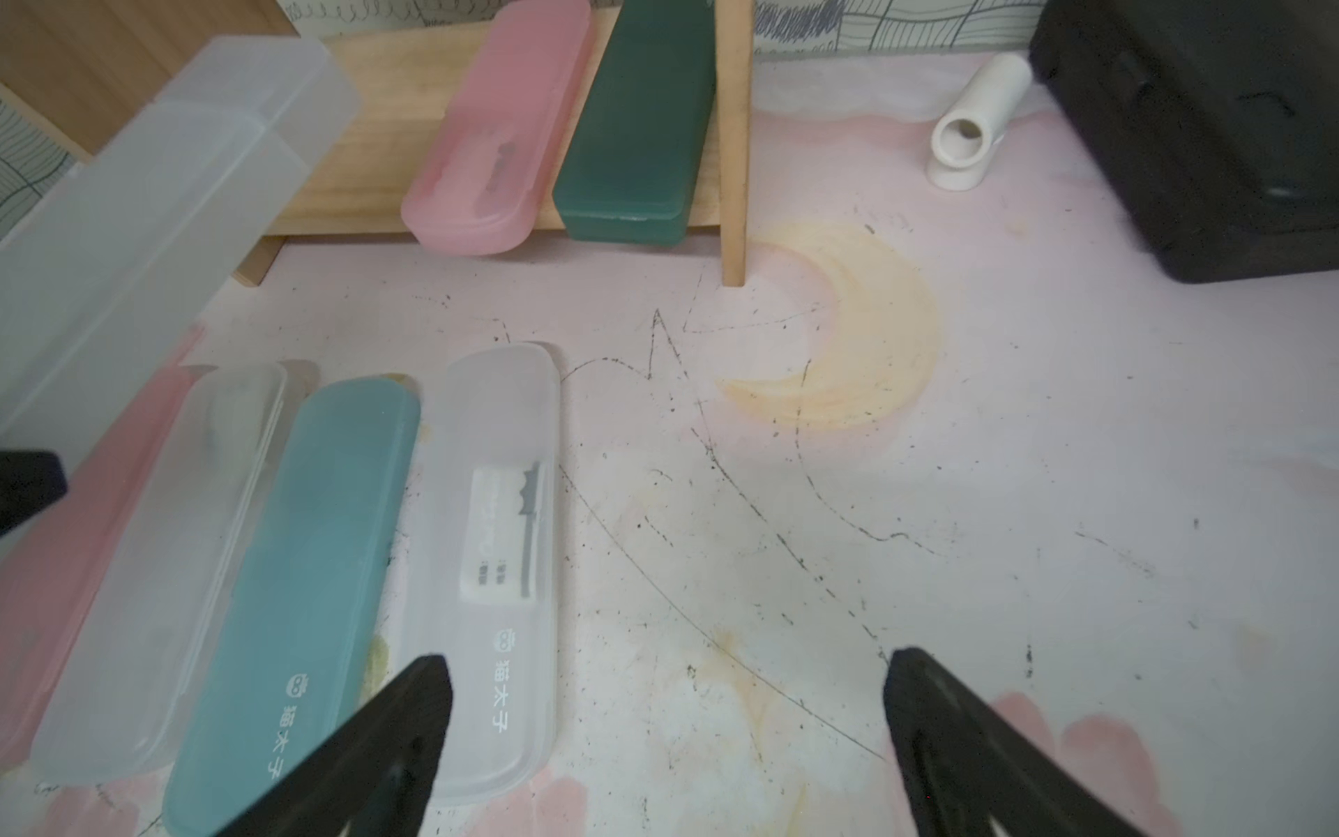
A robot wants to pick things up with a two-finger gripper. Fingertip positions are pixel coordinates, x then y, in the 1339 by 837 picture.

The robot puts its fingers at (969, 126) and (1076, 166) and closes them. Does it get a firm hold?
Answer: No

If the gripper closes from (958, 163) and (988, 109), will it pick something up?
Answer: No

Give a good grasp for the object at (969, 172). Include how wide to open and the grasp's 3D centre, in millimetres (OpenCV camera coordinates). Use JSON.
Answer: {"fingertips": [[933, 120], [1017, 151]], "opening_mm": 56, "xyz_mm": [206, -168, 309]}

